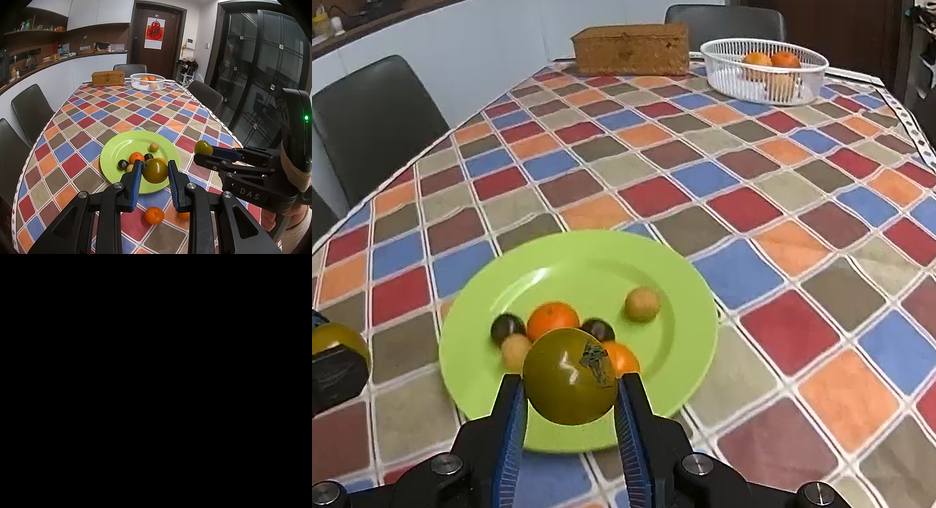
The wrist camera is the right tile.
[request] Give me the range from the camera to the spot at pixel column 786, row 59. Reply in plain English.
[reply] 75.7 cm from the camera.
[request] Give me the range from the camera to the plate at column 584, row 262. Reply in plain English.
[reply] 38.0 cm from the camera.
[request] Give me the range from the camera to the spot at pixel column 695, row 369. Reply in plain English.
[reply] 27.5 cm from the camera.
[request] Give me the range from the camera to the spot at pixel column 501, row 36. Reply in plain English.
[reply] 153.1 cm from the camera.
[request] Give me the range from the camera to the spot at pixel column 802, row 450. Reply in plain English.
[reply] 23.8 cm from the camera.
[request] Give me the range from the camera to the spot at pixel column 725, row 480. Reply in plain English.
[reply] 7.3 cm from the camera.
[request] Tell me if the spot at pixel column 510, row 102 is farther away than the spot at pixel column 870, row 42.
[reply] no
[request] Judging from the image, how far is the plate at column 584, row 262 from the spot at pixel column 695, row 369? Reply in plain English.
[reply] Around 15.4 cm.
